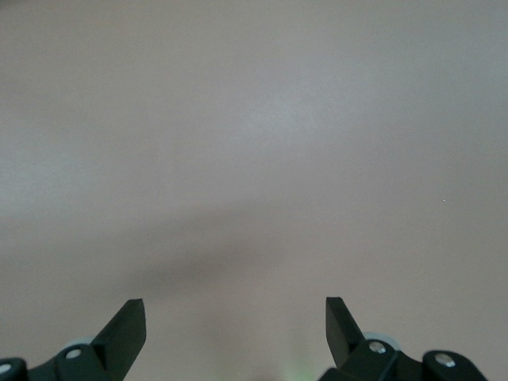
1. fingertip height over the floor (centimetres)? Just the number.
48.6
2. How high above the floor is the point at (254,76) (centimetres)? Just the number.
0.0
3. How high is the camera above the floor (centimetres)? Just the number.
64.1
